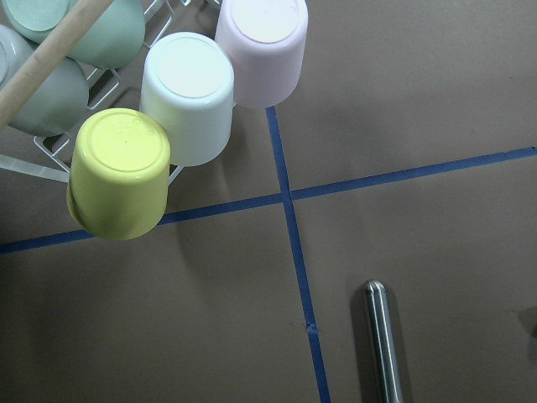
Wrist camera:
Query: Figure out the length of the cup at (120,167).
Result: About 9.7 cm
